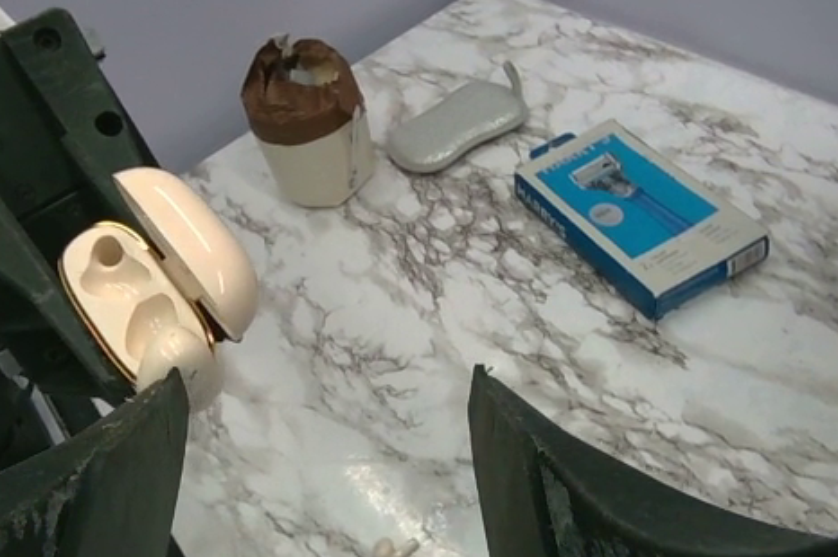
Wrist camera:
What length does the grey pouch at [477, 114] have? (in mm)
Somewhere around 163 millimeters.
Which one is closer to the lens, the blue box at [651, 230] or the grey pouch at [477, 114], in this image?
The nearer one is the blue box.
